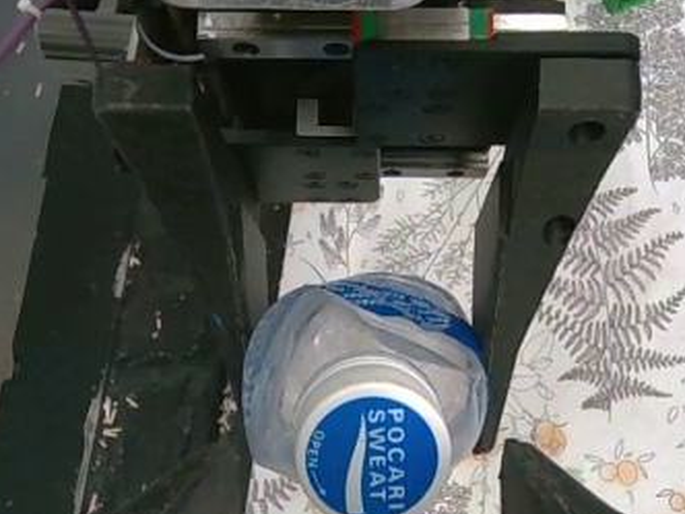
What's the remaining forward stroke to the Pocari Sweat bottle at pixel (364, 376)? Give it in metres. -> 0.014 metres ahead.
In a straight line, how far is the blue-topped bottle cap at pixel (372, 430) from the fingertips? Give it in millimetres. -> 5 millimetres away.
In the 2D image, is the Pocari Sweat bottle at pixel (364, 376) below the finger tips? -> No.
